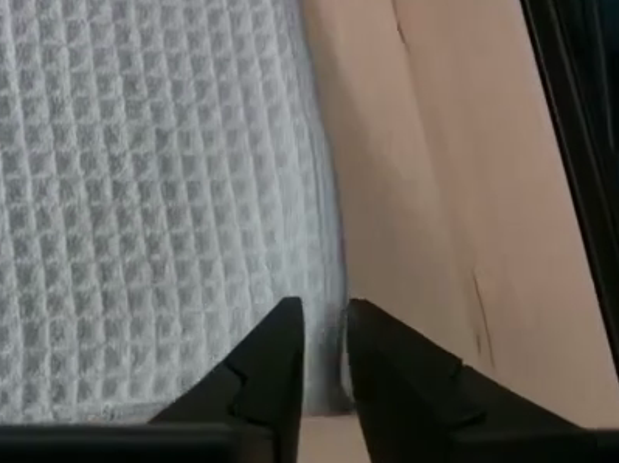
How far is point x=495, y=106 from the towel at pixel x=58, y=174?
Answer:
Around 13.7 cm
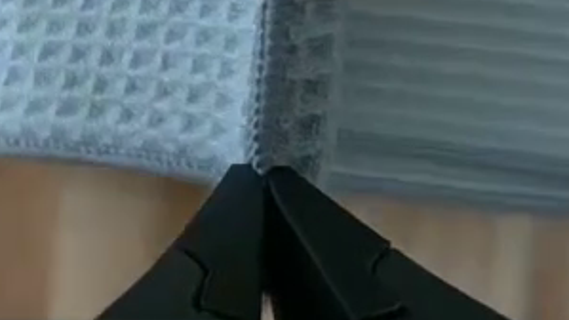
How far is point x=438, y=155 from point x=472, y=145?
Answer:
Around 0.9 cm
